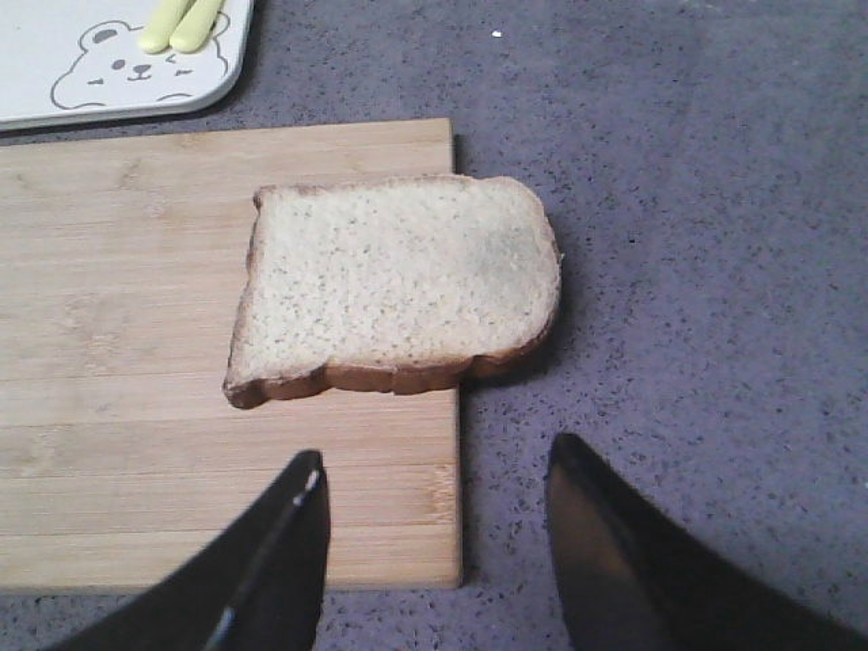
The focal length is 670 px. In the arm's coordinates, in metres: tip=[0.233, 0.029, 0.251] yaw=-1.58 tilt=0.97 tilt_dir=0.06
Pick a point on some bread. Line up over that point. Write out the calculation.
Bread: pixel (402, 285)
Where the gripper would land: (496, 638)
Error right in the picture ≈ -0.028 m
Error up in the picture ≈ 0.131 m
Picture right, in the arm's axes = (cos(yaw), sin(yaw)) = (cos(-1.58), sin(-1.58)) = (-0.009, -1.000)
Picture up, in the arm's axes = (-sin(yaw), cos(yaw)) = (1.000, -0.009)
Move = error right * picture right + error up * picture up = -0.028 * (-0.009, -1.000) + 0.131 * (1.000, -0.009) = (0.131, 0.027) m
Goal = tip + move = (0.233, 0.029) + (0.131, 0.027) = (0.364, 0.056) m
Distance to move = sqrt(0.131^2 + 0.027^2) = 0.134 m
Lined up before the move (within 0.02 m)? 0.134 >= 0.02, so no
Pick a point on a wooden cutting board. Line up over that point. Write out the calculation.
Wooden cutting board: pixel (130, 460)
Where the gripper would land: (496, 638)
Error right in the picture ≈ -0.140 m
Error up in the picture ≈ 0.066 m
Picture right, in the arm's axes = (cos(yaw), sin(yaw)) = (cos(-1.58), sin(-1.58)) = (-0.009, -1.000)
Picture up, in the arm's axes = (-sin(yaw), cos(yaw)) = (1.000, -0.009)
Move = error right * picture right + error up * picture up = -0.140 * (-0.009, -1.000) + 0.066 * (1.000, -0.009) = (0.067, 0.139) m
Goal = tip + move = (0.233, 0.029) + (0.067, 0.139) = (0.300, 0.168) m
Distance to move = sqrt(0.067^2 + 0.139^2) = 0.154 m
Lined up before the move (within 0.02 m)? 0.154 >= 0.02, so no
